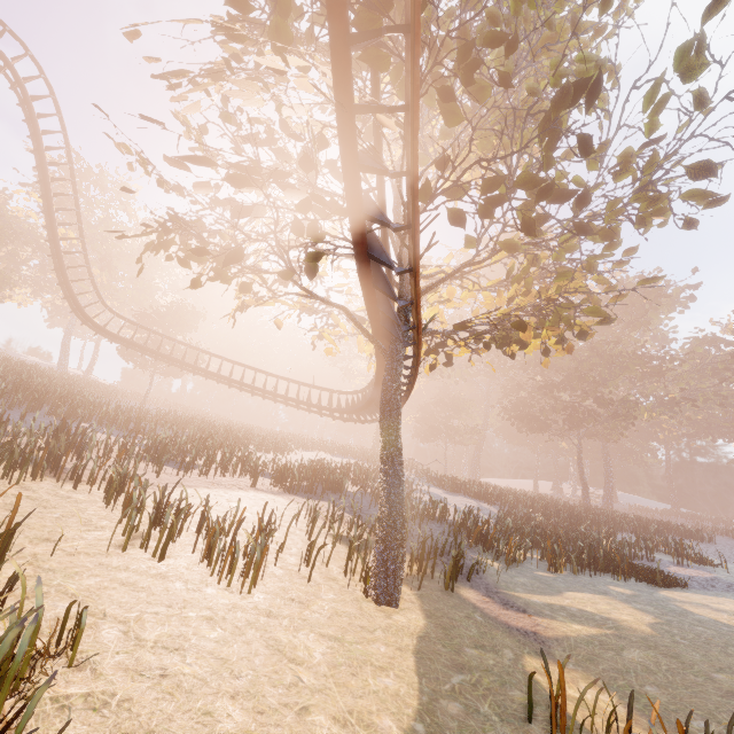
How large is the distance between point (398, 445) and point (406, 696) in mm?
5075

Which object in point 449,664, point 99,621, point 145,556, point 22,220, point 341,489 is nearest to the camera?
point 99,621

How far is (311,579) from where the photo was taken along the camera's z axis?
8.49m

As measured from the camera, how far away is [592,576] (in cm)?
1488

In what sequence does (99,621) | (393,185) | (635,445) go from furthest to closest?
1. (635,445)
2. (393,185)
3. (99,621)

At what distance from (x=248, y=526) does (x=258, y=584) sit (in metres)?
3.39

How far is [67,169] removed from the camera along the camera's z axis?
43.5 meters

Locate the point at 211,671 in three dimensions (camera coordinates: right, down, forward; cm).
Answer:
(-210, 412, 496)

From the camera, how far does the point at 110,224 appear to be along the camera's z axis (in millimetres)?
40188

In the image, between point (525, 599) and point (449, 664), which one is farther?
point (525, 599)

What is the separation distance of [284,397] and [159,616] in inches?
846

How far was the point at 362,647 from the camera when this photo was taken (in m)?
6.34

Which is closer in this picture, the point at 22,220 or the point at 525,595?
the point at 525,595

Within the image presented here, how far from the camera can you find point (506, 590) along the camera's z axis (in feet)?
36.3

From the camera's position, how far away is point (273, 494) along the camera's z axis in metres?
14.9

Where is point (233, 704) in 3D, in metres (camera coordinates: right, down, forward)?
(-1.64, 4.15, 4.51)

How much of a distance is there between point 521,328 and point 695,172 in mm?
5156

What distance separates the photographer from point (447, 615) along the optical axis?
27.4 ft

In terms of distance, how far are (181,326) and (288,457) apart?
63.7ft

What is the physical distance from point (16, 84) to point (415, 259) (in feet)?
98.3

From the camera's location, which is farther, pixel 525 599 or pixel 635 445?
pixel 635 445

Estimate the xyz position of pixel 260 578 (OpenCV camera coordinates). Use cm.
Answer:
(-230, 459, 795)

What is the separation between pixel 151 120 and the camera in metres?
7.65
